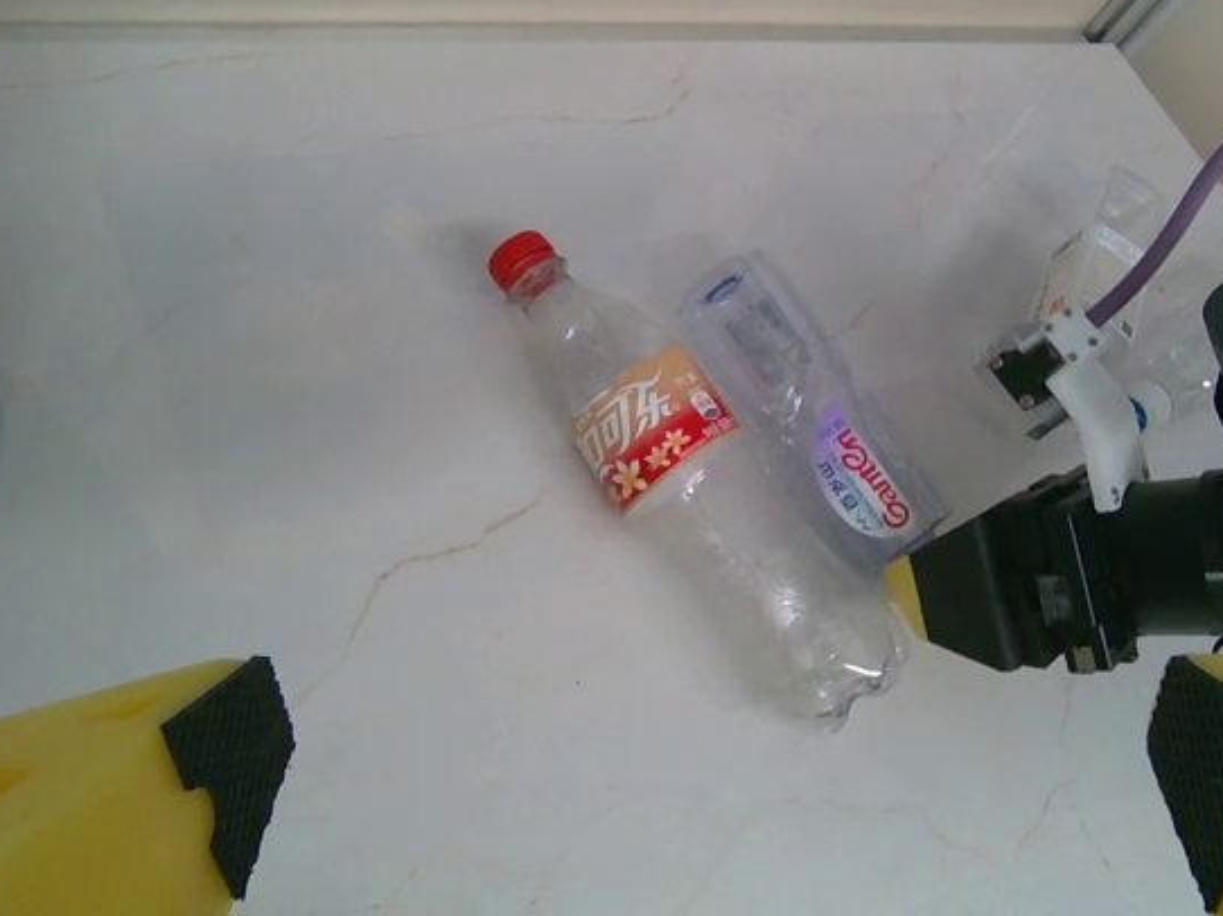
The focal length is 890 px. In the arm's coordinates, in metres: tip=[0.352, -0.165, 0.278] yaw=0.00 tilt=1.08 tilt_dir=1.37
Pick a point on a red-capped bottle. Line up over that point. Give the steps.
Red-capped bottle: at (655, 454)
Going straight down, the gripper lands at: (442, 889)
Offset right in the picture ≈ 0.053 m
Offset up in the picture ≈ 0.146 m
Picture right, in the arm's axes = (cos(yaw), sin(yaw)) = (cos(0.00), sin(0.00)) = (1.000, 0.000)
Picture up, in the arm's axes = (-sin(yaw), cos(yaw)) = (0.000, 1.000)
Move = offset right * picture right + offset up * picture up = 0.053 * (1.000, 0.000) + 0.146 * (0.000, 1.000) = (0.053, 0.146) m
New position = tip + move = (0.352, -0.165) + (0.053, 0.146) = (0.405, -0.019) m
Distance to move = sqrt(0.053^2 + 0.146^2) = 0.155 m
Lined up already (within 0.02 m)? 0.155 >= 0.02, so no
